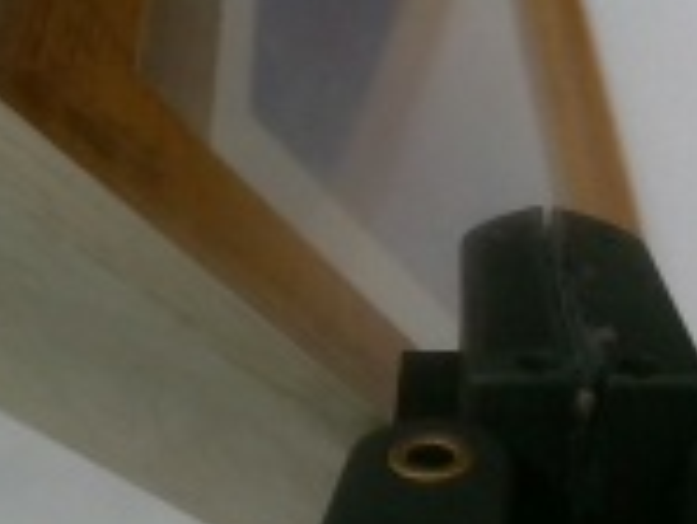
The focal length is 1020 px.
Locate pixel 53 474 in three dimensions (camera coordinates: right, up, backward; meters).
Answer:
(-0.071, -0.052, -0.256)

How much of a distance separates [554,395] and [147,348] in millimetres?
36

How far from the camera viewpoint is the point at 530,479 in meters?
0.082

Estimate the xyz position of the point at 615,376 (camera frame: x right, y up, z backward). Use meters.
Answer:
(0.022, -0.009, -0.080)

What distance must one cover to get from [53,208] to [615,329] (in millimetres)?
48

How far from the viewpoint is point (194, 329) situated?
89 millimetres

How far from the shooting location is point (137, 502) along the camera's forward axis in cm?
24.7

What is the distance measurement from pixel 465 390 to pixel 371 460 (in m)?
0.012

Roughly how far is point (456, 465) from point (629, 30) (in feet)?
0.917

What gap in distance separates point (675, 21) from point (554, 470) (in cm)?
27.6

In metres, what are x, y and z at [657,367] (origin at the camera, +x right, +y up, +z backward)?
(0.025, -0.009, -0.081)

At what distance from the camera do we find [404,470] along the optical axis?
0.074 m

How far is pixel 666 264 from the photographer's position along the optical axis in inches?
10.43

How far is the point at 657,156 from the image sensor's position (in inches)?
11.37

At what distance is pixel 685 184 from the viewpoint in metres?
0.280

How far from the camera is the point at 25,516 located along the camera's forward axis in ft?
0.820

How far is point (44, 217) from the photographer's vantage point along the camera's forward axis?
7.8cm
